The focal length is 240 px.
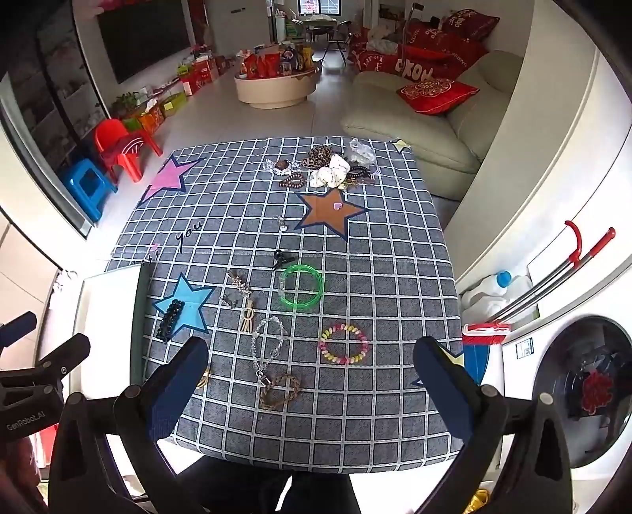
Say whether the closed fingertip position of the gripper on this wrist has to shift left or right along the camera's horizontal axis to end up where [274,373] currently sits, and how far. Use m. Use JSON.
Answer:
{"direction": "left", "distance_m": 0.054}

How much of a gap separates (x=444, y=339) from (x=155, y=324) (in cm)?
51.3

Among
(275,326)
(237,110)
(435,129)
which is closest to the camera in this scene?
(275,326)

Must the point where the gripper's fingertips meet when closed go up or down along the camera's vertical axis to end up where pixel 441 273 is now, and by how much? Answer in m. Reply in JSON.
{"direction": "up", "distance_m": 0.031}

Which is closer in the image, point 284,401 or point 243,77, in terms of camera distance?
point 284,401

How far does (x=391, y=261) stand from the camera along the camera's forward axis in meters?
0.43

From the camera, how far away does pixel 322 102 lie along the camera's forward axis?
1953 millimetres

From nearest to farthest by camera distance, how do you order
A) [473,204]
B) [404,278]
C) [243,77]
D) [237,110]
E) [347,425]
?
1. [347,425]
2. [404,278]
3. [473,204]
4. [243,77]
5. [237,110]

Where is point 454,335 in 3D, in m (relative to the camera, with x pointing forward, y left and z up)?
(0.352, -0.247, -0.111)

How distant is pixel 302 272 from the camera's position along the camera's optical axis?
42.2cm

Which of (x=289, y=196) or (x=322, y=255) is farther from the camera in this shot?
(x=289, y=196)

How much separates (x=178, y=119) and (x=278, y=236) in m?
2.62

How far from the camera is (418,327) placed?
1.199 ft

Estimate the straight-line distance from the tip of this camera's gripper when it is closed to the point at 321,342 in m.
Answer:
0.24

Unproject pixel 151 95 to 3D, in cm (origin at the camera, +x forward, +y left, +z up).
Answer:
(194.9, 197.0, 217.6)

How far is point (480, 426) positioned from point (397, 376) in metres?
0.31

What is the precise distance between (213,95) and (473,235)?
10.285 feet

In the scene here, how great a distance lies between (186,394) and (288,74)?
2284 millimetres

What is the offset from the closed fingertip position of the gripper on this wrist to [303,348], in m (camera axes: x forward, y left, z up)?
(0.229, 0.011, -0.082)

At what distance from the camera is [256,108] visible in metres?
1.94

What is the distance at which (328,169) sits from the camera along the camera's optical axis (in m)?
0.48

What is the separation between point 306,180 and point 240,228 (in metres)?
0.19

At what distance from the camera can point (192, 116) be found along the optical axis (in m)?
2.00

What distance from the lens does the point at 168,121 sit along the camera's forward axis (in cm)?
203.7

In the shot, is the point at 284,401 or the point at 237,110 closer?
the point at 284,401

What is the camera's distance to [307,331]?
1.217ft

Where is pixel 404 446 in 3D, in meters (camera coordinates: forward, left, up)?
(0.271, -0.141, -0.262)
